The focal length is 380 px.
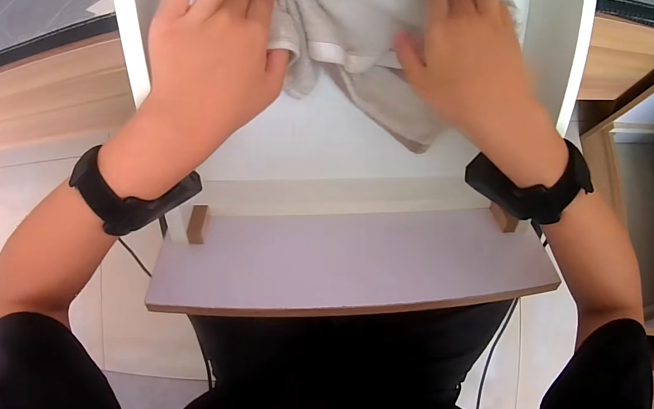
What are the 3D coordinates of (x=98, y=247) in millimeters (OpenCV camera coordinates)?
(-165, 34, 243)

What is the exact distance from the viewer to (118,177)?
20.9 cm

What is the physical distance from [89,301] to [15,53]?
1.686ft

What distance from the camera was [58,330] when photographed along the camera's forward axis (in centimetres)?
22.9

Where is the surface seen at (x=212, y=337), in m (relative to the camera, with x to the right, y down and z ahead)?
(-0.150, 0.185, 0.485)

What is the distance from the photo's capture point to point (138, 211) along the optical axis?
232mm

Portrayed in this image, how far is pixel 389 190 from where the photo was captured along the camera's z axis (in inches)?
14.99

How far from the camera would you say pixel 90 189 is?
0.688 feet

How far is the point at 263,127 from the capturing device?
368mm

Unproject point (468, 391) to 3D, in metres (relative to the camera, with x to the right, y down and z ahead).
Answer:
(0.225, 0.282, 0.505)

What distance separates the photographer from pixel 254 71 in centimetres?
23.0

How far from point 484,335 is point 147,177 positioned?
1.523 feet

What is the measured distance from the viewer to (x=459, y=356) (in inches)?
18.35

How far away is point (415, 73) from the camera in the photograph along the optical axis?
0.868ft

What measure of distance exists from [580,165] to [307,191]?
248 mm
